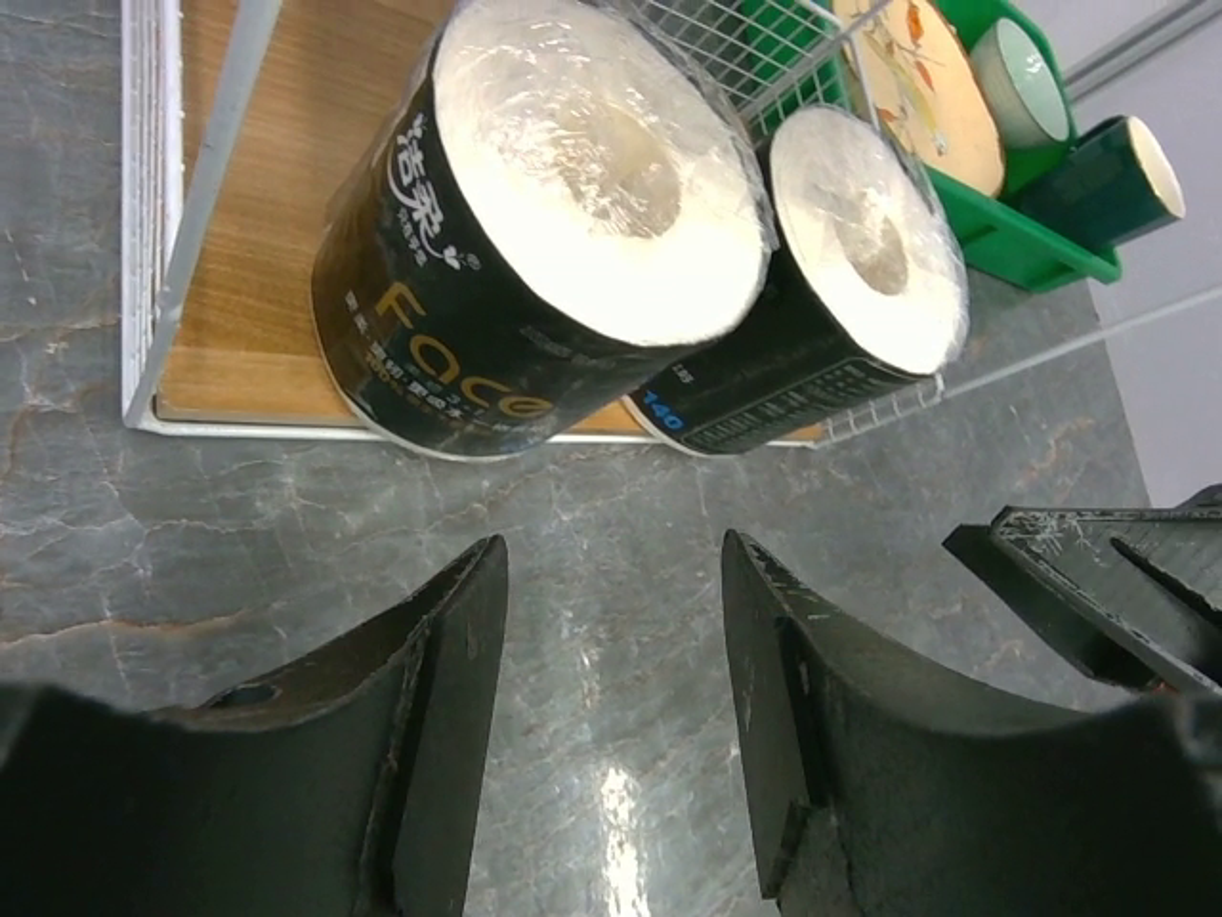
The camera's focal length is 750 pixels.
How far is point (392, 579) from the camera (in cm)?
24.3
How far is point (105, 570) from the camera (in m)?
0.20
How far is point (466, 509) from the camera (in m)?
0.27
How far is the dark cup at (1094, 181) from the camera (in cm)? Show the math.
Actual size ≈ 8.0 cm
Edges: (1069, 153), (1140, 233)
Size in the image = √((1140 − 1069)² + (233 − 153)²) = 107 px
Distance = focal length × actual size / size in the image = 750 × 8.0 / 107 = 56.1 cm
